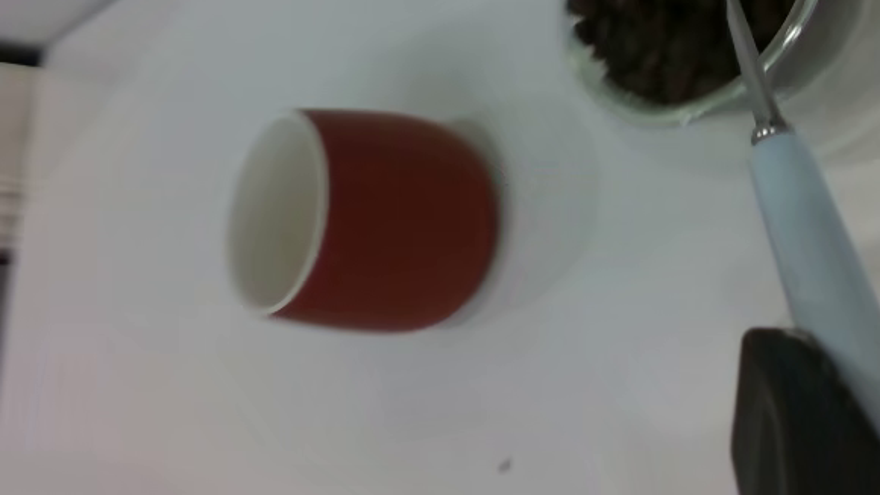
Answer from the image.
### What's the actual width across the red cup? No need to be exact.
0.11 meters

